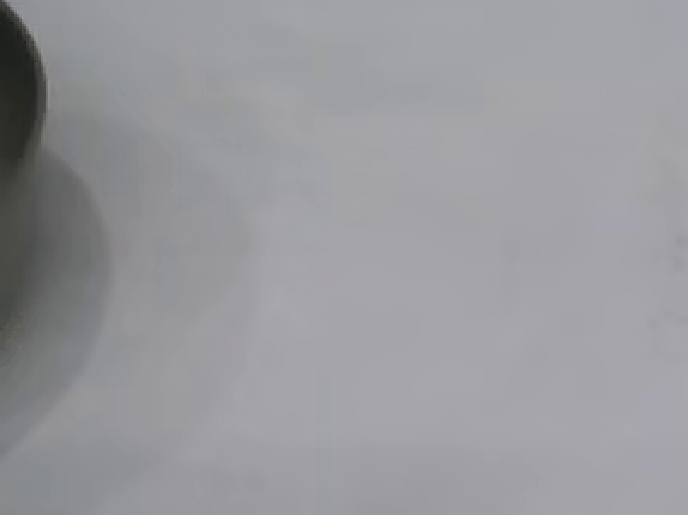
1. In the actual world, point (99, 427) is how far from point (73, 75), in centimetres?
12.3 centimetres.
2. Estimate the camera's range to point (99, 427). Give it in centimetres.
26.9 centimetres.
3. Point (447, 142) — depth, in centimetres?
32.1 centimetres.
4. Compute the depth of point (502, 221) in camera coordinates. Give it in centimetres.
29.9 centimetres.
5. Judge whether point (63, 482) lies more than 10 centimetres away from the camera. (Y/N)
Y.
